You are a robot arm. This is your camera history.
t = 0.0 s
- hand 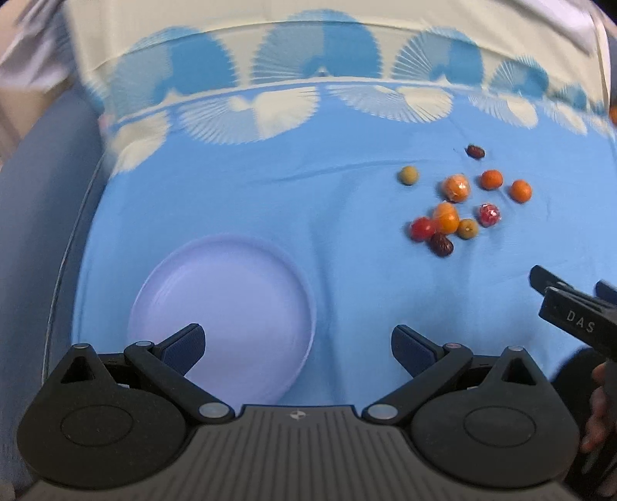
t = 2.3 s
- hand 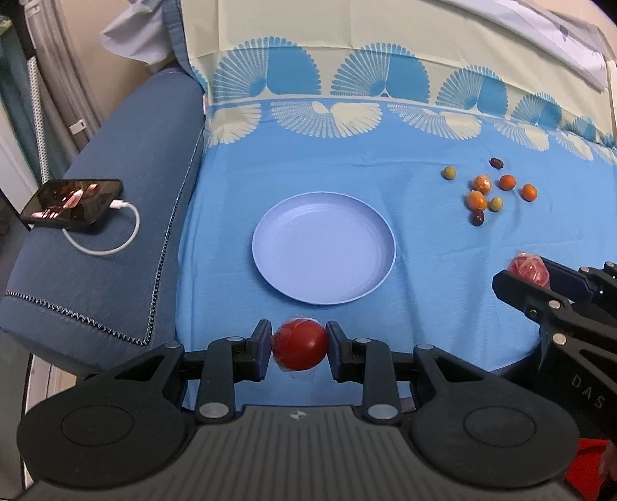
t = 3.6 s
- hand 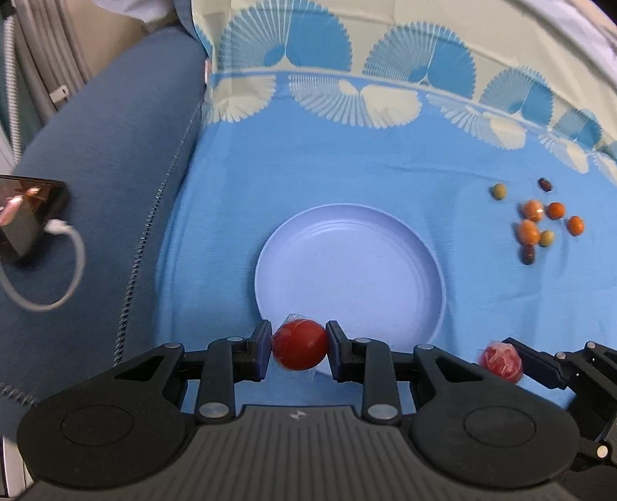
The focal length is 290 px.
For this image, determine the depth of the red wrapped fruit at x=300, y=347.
12.7 cm

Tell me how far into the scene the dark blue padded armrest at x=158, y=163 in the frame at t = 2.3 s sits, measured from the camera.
38.0 cm

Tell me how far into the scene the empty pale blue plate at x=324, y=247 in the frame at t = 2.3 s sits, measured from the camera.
41.2 cm

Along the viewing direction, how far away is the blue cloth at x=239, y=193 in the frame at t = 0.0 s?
39.1 cm

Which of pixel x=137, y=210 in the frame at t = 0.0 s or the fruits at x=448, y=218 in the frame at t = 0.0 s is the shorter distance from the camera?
the fruits at x=448, y=218 in the frame at t = 0.0 s

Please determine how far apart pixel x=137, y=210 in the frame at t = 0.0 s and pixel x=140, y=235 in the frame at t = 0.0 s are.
5.6 cm

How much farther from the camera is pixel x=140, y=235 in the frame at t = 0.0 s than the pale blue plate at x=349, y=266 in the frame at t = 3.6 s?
4.9 cm

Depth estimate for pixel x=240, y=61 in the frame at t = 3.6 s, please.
45.4 cm

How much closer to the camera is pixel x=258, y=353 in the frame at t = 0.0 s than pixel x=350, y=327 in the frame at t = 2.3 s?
7.4 cm

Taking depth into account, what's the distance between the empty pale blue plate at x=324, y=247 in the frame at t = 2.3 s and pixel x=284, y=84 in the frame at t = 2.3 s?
45.9 cm

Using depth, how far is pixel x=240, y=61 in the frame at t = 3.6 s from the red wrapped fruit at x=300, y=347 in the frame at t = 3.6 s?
54.6 cm

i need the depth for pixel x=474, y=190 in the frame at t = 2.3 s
47.9 cm

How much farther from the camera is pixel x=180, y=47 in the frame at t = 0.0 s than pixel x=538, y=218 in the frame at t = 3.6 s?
5.5 cm

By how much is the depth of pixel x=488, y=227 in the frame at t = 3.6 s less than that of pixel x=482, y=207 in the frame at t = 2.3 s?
8.0 cm

